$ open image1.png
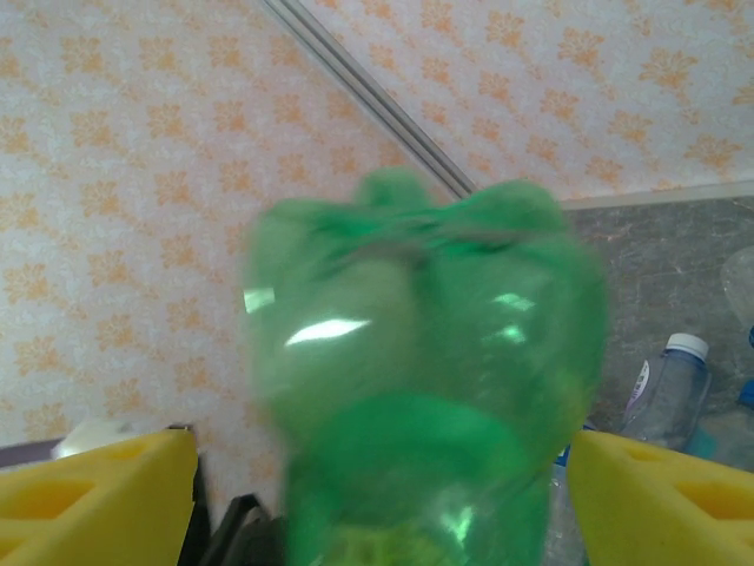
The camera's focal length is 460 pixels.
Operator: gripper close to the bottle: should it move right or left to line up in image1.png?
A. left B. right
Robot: B.
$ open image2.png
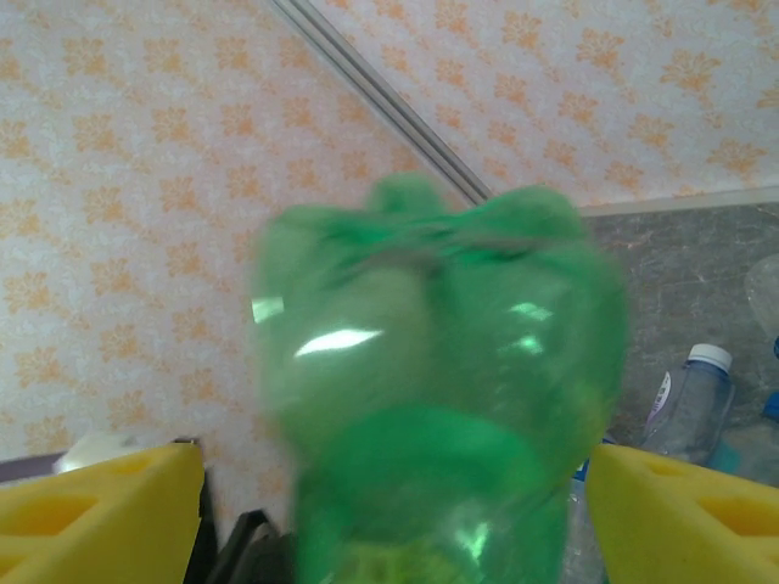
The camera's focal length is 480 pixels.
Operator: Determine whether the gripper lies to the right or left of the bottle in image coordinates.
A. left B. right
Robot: A.
